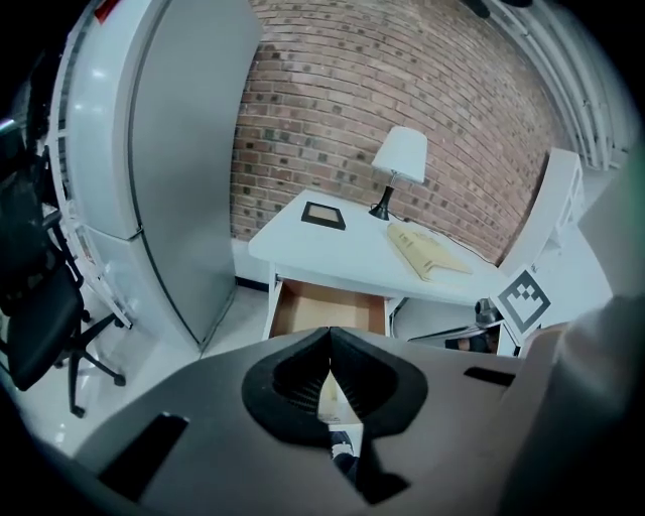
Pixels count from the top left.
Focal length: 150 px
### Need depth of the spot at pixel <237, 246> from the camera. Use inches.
around 35.0 in

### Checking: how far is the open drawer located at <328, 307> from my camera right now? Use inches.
around 17.8 in

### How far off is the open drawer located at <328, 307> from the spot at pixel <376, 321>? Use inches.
around 5.9 in

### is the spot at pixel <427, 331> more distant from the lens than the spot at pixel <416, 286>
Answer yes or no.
yes

